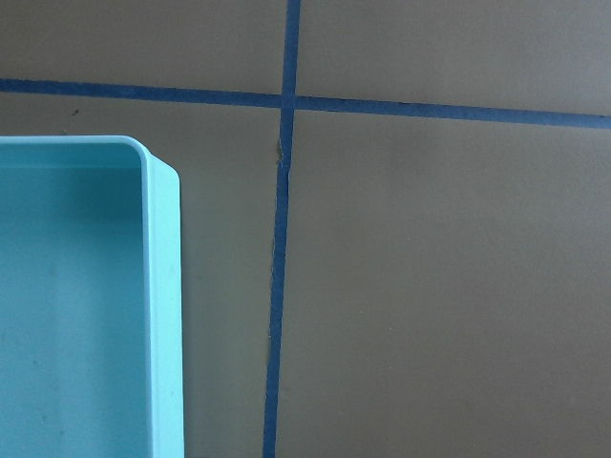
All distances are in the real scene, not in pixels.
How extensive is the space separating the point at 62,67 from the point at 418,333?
347mm

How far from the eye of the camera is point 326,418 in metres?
0.360

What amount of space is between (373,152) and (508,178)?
110 mm

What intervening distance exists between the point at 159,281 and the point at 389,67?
232 mm

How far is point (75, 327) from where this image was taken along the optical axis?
1.133 ft

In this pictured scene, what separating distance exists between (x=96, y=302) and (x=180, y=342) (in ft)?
0.238

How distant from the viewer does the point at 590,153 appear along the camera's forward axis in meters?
0.353

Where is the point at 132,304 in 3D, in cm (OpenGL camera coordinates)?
(-13.7, -6.1, -34.6)

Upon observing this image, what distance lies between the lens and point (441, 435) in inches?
14.33

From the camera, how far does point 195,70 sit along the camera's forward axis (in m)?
0.339

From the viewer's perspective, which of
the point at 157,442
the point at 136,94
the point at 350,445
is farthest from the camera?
the point at 350,445

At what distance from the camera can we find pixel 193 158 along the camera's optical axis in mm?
343

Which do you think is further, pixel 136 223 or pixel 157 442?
pixel 136 223

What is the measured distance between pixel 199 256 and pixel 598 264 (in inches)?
12.70

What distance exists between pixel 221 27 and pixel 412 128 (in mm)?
167

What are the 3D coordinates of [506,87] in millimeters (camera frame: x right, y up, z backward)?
(157, 110, -347)

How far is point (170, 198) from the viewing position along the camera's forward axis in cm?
30.7

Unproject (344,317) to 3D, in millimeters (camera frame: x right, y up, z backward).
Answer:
(30, -72, -355)

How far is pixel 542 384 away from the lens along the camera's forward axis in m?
0.364

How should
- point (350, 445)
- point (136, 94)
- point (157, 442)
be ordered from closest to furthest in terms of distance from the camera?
1. point (157, 442)
2. point (136, 94)
3. point (350, 445)

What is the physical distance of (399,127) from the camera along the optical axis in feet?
1.136

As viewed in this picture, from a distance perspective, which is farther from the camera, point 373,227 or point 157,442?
point 373,227
